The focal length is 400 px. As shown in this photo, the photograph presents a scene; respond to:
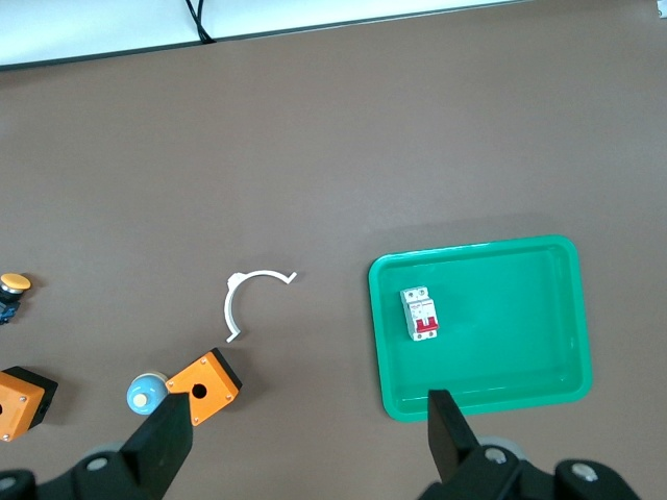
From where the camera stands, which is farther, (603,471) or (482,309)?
(482,309)

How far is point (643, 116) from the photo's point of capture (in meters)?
0.661

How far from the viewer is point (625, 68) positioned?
0.661 metres

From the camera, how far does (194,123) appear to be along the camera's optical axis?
65.3cm

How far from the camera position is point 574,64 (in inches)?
25.98

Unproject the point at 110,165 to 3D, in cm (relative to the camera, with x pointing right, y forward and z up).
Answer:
(-36.6, 65.1, 14.1)

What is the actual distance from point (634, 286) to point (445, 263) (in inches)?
12.48

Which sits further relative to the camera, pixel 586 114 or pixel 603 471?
pixel 586 114

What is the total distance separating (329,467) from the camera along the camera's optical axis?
65.1 cm

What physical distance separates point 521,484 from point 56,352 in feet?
2.460

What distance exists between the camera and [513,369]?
653mm

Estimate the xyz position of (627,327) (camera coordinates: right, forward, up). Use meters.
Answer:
(0.481, 0.658, -0.125)

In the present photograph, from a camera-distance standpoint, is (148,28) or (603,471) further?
(148,28)

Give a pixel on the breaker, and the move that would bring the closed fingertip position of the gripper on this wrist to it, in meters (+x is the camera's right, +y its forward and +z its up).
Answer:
[420, 315], offset (0.134, 0.425, -0.033)

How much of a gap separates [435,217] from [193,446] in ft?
1.774

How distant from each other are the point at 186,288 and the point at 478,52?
0.614 meters

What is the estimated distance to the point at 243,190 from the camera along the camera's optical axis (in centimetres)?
65.3

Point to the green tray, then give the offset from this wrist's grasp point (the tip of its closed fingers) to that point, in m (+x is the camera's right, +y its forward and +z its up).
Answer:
[511,313], offset (0.296, 0.490, -0.040)

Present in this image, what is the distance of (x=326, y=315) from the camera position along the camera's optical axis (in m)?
0.653
